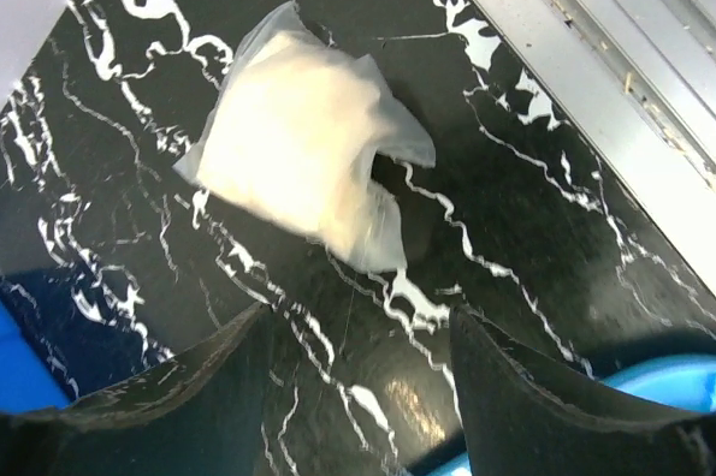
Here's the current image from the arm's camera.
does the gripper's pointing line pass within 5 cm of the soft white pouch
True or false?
true
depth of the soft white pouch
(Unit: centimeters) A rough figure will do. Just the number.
19
